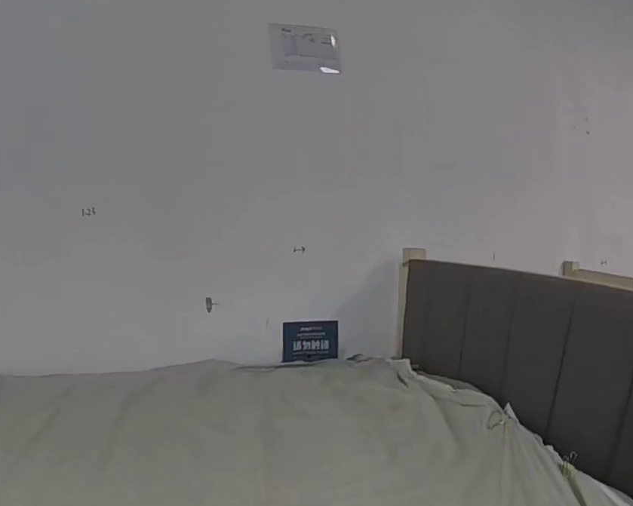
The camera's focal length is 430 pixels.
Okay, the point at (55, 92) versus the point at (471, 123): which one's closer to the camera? the point at (55, 92)
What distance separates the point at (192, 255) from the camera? approx. 1.189 metres
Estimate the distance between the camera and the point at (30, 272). approx. 1.034 metres
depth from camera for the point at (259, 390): approx. 0.953 metres
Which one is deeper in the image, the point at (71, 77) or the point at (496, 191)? the point at (496, 191)
